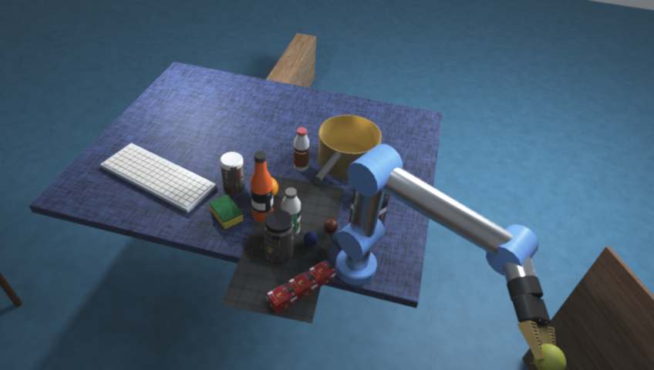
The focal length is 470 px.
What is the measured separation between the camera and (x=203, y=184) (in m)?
1.43

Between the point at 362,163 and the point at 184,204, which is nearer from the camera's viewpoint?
the point at 362,163

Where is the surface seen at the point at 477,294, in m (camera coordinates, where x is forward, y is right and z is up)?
(2.189, 0.700, -0.513)

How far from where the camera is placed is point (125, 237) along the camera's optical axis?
2.31 m

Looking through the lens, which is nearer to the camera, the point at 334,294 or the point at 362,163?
the point at 362,163

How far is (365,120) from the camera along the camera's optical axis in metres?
1.56

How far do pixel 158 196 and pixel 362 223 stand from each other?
0.67m

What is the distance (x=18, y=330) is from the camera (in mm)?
1931

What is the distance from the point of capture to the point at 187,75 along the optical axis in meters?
1.89

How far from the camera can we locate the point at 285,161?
1.55 meters

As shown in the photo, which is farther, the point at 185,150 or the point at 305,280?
the point at 185,150

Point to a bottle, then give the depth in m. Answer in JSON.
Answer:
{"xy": [261, 189], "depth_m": 1.259}

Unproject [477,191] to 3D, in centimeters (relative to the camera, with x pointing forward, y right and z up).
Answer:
(269.5, 86.2, -3.8)

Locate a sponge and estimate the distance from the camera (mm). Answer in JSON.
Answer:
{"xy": [226, 211], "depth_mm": 1333}

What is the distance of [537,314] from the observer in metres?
0.94

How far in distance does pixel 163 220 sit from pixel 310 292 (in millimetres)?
482

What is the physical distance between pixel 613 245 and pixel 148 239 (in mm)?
2314

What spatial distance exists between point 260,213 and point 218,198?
0.14m

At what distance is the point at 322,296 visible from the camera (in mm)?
2133
